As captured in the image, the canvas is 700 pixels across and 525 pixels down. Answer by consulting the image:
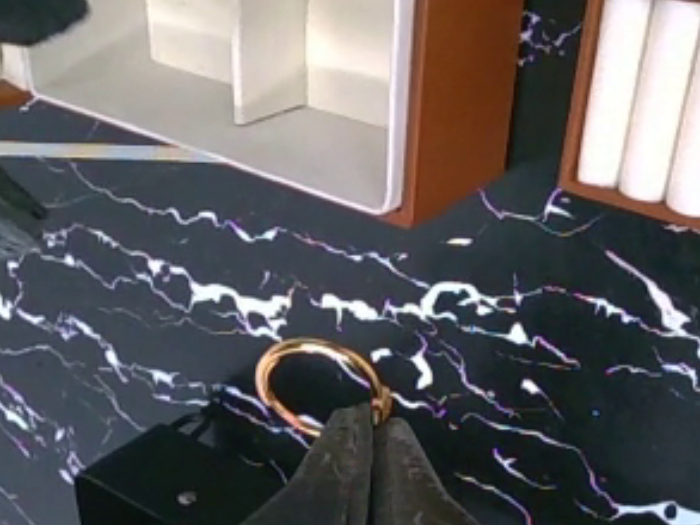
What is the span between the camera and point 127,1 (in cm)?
37.4

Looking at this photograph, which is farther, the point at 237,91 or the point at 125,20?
the point at 125,20

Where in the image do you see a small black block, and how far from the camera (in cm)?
(161, 488), 42.1 cm

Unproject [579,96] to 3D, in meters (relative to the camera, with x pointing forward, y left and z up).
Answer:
(0.261, -0.065, 0.047)

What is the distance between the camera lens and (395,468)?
120 millimetres

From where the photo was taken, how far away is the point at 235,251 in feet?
1.354

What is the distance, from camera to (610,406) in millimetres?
321

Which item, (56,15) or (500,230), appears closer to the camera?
(56,15)

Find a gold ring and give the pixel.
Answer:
(321, 380)

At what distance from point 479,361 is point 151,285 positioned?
0.183 metres

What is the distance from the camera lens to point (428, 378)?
370mm

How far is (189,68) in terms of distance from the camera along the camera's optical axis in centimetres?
38.1

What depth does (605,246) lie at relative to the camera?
0.300 m

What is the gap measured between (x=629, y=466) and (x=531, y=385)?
0.045 meters

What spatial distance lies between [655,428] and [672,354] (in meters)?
0.030

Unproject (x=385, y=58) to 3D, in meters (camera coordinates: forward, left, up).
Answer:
(0.320, -0.013, 0.069)

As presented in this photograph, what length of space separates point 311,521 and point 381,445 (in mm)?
45

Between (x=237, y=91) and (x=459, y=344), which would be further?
(x=459, y=344)

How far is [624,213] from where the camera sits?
292mm
